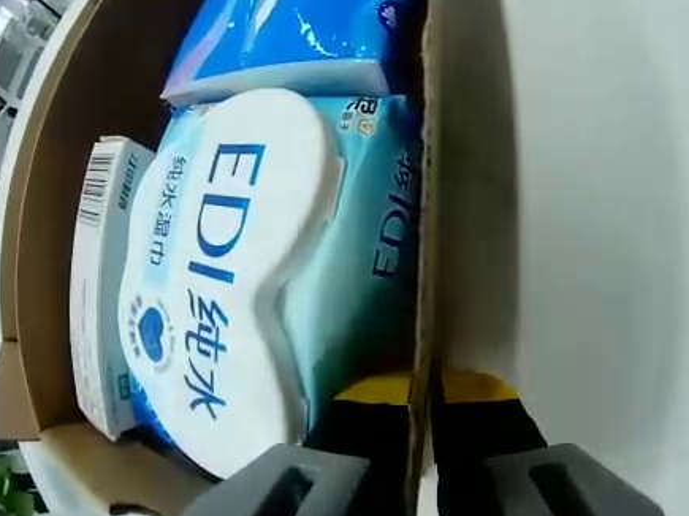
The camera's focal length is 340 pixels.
Prompt: I want to know how far the spot at <493, 10> is from the spot at <550, 276>. Report lengths in m. A rough figure will do. Reply in plain English.
Response: distance from the spot at <493, 10> to the spot at <550, 276> is roughly 0.13 m

Prompt: Estimate how far from the lens the spot at <493, 10> is. Report lengths in m. A rough figure will do. Reply in plain English.
Response: The spot at <493, 10> appears at a camera distance of 0.12 m.

Prompt: distance from camera to the spot at <422, 3> (m)? A rough figure will do. Reply in plain English.
Response: From where the picture was taken, the spot at <422, 3> is about 0.09 m away.

Prompt: For this image, determine the depth of the spot at <133, 201>. Report lengths in m. A rough figure will do. Reply in plain English.
Response: The spot at <133, 201> has a depth from the camera of 0.10 m.

Prompt: Quick one: the spot at <354, 273> nearer the lens than the spot at <550, 276>? (Y/N)
Response: Y

